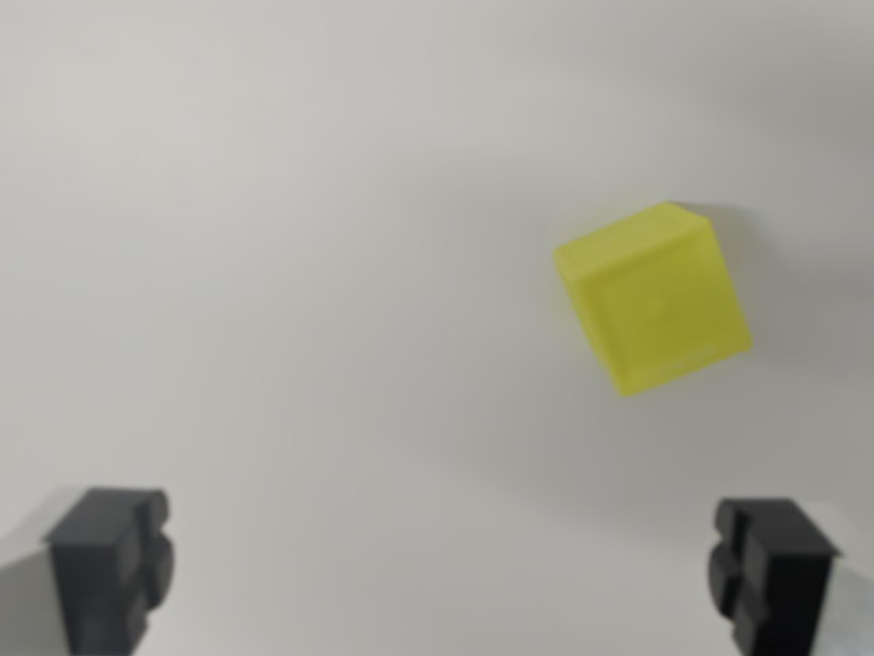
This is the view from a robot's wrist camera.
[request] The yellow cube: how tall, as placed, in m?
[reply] 0.047
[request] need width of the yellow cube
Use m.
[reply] 0.058
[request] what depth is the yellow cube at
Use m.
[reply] 0.267
